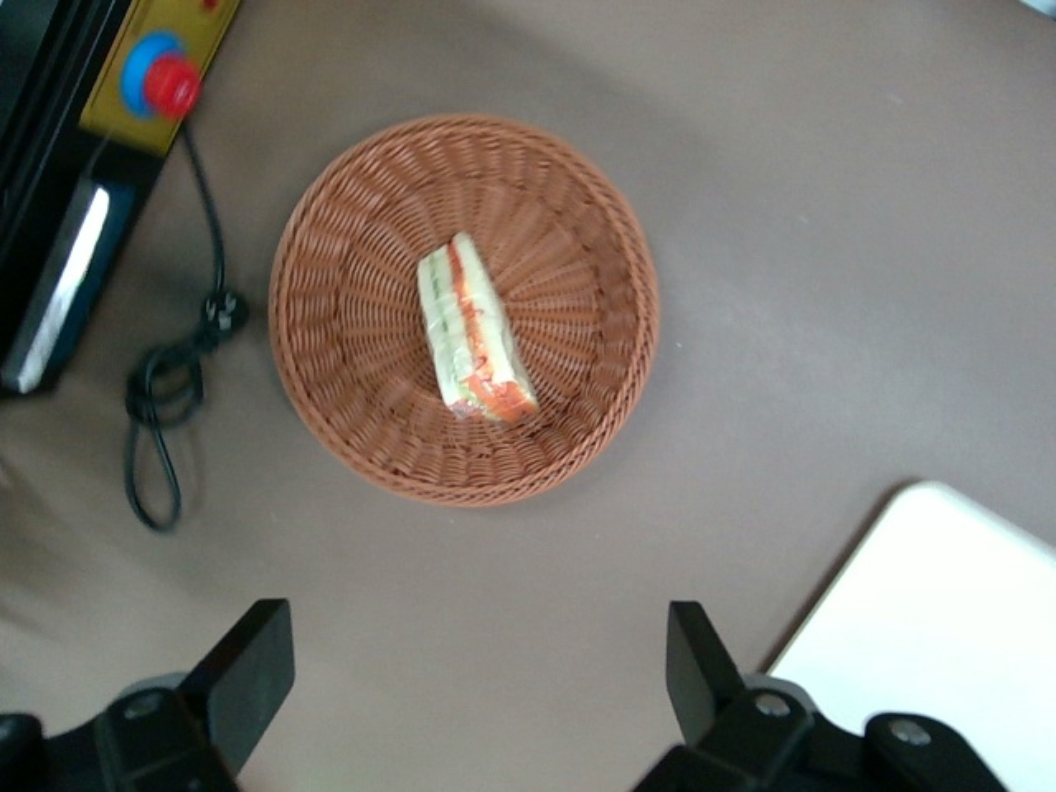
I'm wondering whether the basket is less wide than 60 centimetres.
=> Yep
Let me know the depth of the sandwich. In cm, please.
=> About 43.3 centimetres.
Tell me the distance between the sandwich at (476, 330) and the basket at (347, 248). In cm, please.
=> About 15.3 centimetres, straight-line.
